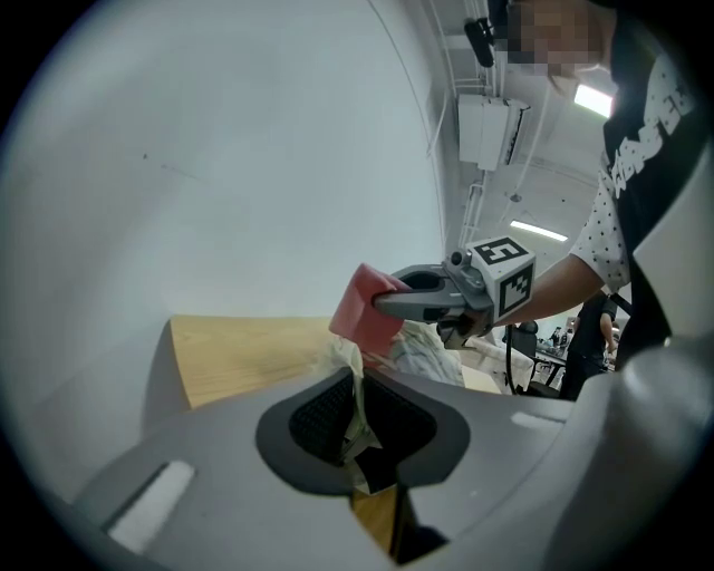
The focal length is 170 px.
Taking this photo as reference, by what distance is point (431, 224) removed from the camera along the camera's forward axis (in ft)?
5.850

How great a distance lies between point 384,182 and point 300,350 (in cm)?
75.9

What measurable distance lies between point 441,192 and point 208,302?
2.439m

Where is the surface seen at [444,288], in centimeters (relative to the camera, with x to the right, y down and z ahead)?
(10.3, 0.7, 18.7)

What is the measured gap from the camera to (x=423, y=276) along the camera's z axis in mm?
222

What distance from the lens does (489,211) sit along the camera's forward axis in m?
2.888

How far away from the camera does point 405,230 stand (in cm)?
110.4

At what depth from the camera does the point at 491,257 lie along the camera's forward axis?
0.533 ft

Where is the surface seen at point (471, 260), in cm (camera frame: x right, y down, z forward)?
(14.3, -2.8, 18.7)

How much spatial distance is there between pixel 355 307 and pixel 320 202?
1.265 ft

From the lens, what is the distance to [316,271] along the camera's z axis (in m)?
0.523

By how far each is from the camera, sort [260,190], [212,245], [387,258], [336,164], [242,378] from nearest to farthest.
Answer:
[242,378], [212,245], [260,190], [336,164], [387,258]

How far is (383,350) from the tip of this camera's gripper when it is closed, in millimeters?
104

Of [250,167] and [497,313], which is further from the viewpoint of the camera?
[250,167]

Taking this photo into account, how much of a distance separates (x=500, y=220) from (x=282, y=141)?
4.365m

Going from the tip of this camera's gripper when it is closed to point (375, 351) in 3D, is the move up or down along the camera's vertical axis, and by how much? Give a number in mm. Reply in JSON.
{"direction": "down", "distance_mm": 35}

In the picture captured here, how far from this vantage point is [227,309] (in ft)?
1.040

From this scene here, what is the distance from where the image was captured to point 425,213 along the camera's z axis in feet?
4.775

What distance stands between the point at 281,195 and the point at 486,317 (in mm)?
450

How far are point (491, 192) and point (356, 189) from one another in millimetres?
3443

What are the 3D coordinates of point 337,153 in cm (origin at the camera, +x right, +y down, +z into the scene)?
(-6.2, -40.0, 44.1)

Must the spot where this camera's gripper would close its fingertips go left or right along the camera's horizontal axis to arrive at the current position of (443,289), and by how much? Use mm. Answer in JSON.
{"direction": "right", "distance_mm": 93}

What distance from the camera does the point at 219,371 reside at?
0.172 meters

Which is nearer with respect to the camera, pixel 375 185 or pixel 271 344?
pixel 271 344

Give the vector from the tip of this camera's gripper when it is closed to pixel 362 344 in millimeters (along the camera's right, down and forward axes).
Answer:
(-3, 23, 92)

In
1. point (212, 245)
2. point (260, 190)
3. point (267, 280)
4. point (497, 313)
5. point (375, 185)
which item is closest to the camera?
point (497, 313)

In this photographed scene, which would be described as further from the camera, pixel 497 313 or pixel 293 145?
pixel 293 145
